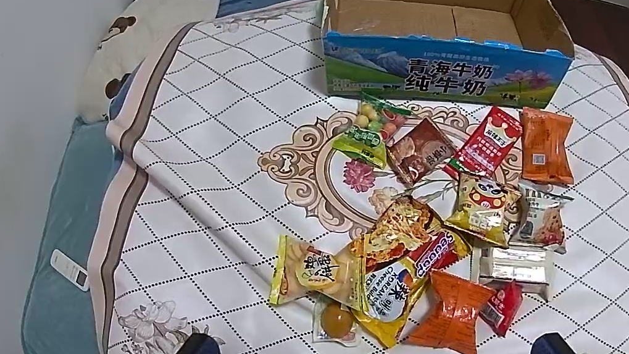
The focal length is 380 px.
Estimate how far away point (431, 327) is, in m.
0.34
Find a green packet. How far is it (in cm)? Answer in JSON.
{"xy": [378, 118], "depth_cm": 41.1}
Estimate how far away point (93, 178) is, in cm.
70.3
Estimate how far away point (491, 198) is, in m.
0.39
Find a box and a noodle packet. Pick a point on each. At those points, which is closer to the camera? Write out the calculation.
Box: at (413, 24), depth ≈ 48.7 cm
Noodle packet: at (450, 328), depth ≈ 34.4 cm
Depths: 34.4 < 48.7
Closer to the camera: noodle packet
